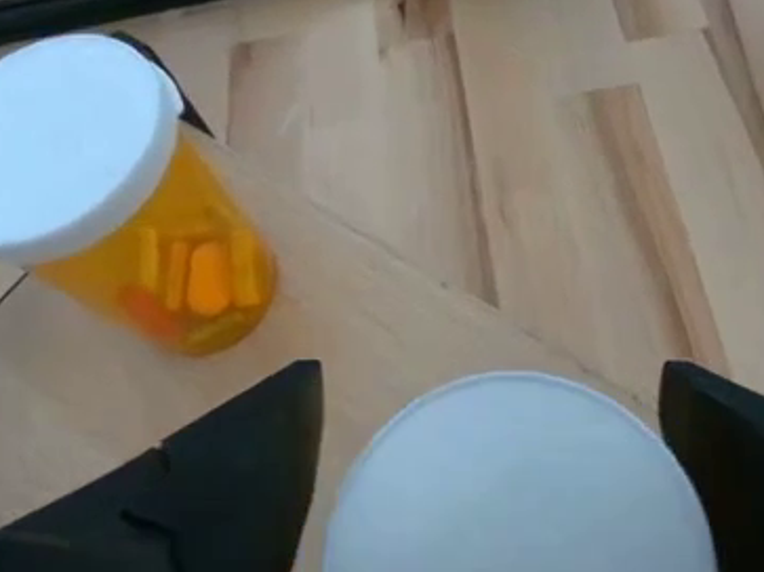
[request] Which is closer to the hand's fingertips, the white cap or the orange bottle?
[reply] white cap
